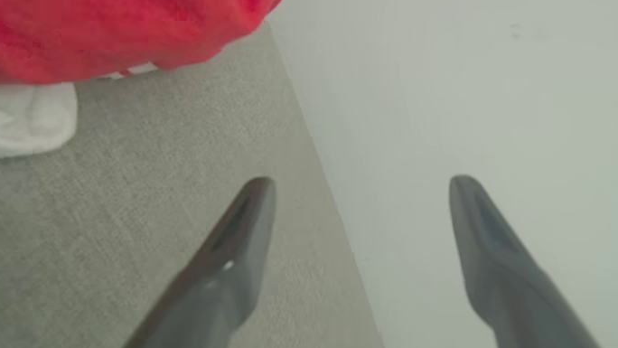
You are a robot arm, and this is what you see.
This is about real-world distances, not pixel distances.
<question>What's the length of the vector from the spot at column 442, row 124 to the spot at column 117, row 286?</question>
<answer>506 millimetres</answer>
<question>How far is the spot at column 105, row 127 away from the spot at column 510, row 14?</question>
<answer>504 millimetres</answer>
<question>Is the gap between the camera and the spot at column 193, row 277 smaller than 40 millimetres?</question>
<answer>No</answer>
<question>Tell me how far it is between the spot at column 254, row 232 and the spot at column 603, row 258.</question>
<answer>735 millimetres</answer>
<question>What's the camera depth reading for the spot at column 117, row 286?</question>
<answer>190 millimetres</answer>
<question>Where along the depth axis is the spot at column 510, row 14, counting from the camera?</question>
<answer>526 millimetres</answer>
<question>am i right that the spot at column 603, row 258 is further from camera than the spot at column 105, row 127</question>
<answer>Yes</answer>
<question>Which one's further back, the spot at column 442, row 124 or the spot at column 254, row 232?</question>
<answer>The spot at column 442, row 124</answer>
